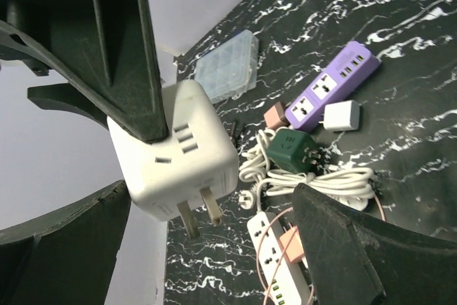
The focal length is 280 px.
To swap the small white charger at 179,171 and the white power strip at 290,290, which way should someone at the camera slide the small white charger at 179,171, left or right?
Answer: right
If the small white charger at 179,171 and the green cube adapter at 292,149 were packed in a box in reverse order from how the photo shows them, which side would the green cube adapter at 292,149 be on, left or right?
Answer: left
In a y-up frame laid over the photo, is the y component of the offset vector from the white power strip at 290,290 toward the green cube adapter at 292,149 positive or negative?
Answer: positive
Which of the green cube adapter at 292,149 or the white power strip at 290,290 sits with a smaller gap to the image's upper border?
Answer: the green cube adapter
